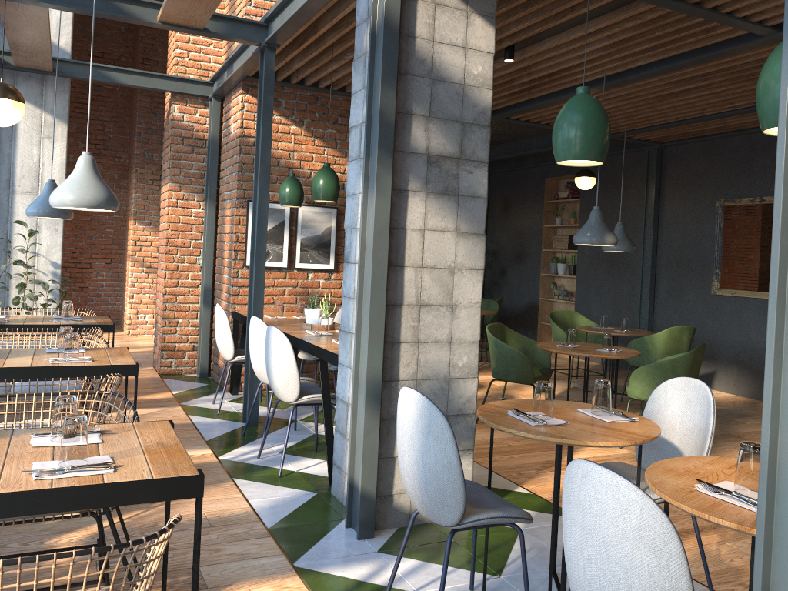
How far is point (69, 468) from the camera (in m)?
1.908
